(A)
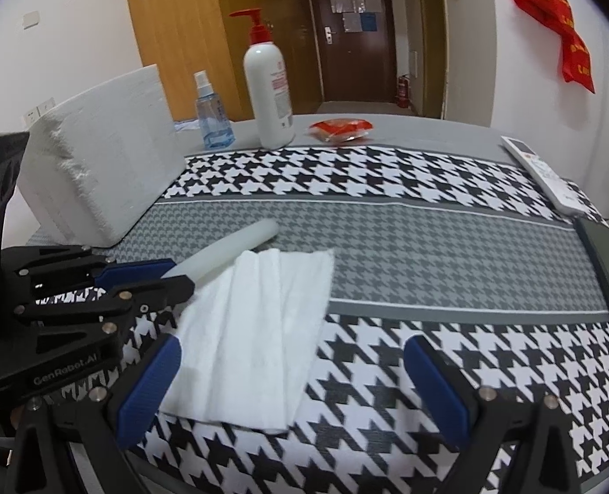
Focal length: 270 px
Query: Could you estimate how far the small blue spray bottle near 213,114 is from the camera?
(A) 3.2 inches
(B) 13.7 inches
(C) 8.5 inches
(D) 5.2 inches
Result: B
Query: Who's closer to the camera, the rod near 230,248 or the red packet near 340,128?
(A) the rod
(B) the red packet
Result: A
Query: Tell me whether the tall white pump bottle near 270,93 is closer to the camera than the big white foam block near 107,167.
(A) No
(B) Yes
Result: A
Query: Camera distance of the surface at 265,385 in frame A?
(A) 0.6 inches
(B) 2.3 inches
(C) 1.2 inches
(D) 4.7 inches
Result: D
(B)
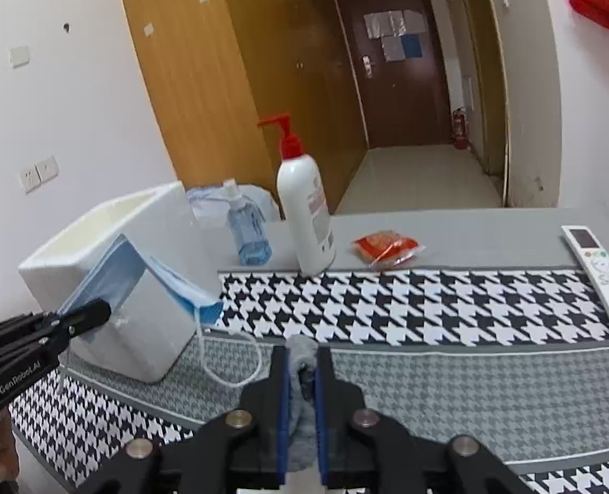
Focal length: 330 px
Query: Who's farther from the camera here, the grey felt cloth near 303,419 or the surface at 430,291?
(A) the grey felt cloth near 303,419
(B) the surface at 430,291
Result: B
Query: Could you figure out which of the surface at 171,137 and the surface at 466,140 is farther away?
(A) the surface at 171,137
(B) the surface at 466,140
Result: B
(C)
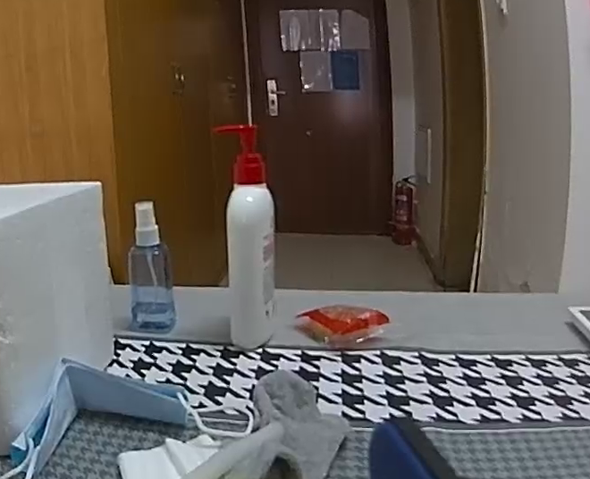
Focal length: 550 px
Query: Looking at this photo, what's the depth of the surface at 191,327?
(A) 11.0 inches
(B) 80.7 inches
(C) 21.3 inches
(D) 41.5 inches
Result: C
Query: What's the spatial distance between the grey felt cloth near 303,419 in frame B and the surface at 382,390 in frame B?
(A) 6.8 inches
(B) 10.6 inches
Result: A
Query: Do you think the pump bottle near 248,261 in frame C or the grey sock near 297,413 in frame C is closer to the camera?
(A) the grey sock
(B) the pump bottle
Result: A
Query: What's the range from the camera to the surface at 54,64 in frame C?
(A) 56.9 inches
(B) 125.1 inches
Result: A
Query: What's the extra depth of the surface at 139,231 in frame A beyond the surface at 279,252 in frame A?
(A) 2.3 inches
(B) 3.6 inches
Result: A
